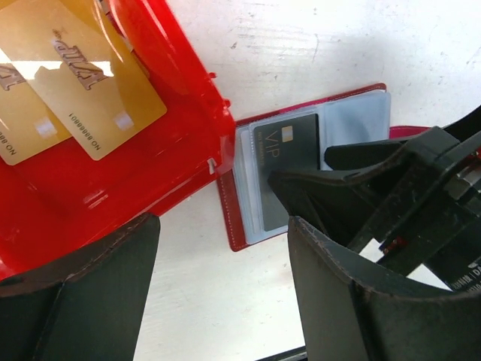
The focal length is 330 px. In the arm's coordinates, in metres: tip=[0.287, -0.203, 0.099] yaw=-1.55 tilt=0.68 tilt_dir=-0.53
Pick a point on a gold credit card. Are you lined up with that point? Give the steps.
Gold credit card: pixel (58, 39)
Going straight down, the gripper lands at: (189, 185)
Error right in the picture ≈ -0.062 m
Error up in the picture ≈ 0.082 m
Picture right, in the arm's axes = (cos(yaw), sin(yaw)) = (cos(-1.55), sin(-1.55)) = (0.021, -1.000)
Picture up, in the arm's axes = (-sin(yaw), cos(yaw)) = (1.000, 0.021)
Move = error right × picture right + error up × picture up = -0.062 × (0.021, -1.000) + 0.082 × (1.000, 0.021) = (0.081, 0.064) m
Target = tip + move = (0.287, -0.203) + (0.081, 0.064) = (0.368, -0.139) m
Distance to move = √(0.081² + 0.064²) = 0.103 m
Lined up (within 0.02 m)? 0.103 ≥ 0.02, so no
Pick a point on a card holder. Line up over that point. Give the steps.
Card holder: pixel (350, 114)
Going straight down, the gripper lands at: (189, 185)
Error right in the picture ≈ 0.138 m
Error up in the picture ≈ 0.035 m
Picture right, in the arm's axes = (cos(yaw), sin(yaw)) = (cos(-1.55), sin(-1.55)) = (0.021, -1.000)
Picture up, in the arm's axes = (-sin(yaw), cos(yaw)) = (1.000, 0.021)
Move = error right × picture right + error up × picture up = 0.138 × (0.021, -1.000) + 0.035 × (1.000, 0.021) = (0.038, -0.137) m
Target = tip + move = (0.287, -0.203) + (0.038, -0.137) = (0.325, -0.340) m
Distance to move = √(0.038² + (-0.137)²) = 0.142 m
Already lined up (within 0.02 m)? 0.142 ≥ 0.02, so no
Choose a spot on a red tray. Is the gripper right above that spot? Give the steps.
Red tray: pixel (5, 216)
Going straight down, the gripper lands at: (189, 185)
Error right in the picture ≈ -0.093 m
Error up in the picture ≈ 0.003 m
Picture right, in the arm's axes = (cos(yaw), sin(yaw)) = (cos(-1.55), sin(-1.55)) = (0.021, -1.000)
Picture up, in the arm's axes = (-sin(yaw), cos(yaw)) = (1.000, 0.021)
Move = error right × picture right + error up × picture up = -0.093 × (0.021, -1.000) + 0.003 × (1.000, 0.021) = (0.001, 0.093) m
Target = tip + move = (0.287, -0.203) + (0.001, 0.093) = (0.288, -0.110) m
Distance to move = √(0.001² + 0.093²) = 0.093 m
Lined up (within 0.02 m)? 0.093 ≥ 0.02, so no
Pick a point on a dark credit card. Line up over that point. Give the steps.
Dark credit card: pixel (286, 138)
Going straight down, the gripper lands at: (189, 185)
Error right in the picture ≈ 0.079 m
Error up in the picture ≈ 0.019 m
Picture right, in the arm's axes = (cos(yaw), sin(yaw)) = (cos(-1.55), sin(-1.55)) = (0.021, -1.000)
Picture up, in the arm's axes = (-sin(yaw), cos(yaw)) = (1.000, 0.021)
Move = error right × picture right + error up × picture up = 0.079 × (0.021, -1.000) + 0.019 × (1.000, 0.021) = (0.021, -0.079) m
Target = tip + move = (0.287, -0.203) + (0.021, -0.079) = (0.308, -0.282) m
Distance to move = √(0.021² + (-0.079)²) = 0.082 m
Already lined up (within 0.02 m)? 0.082 ≥ 0.02, so no
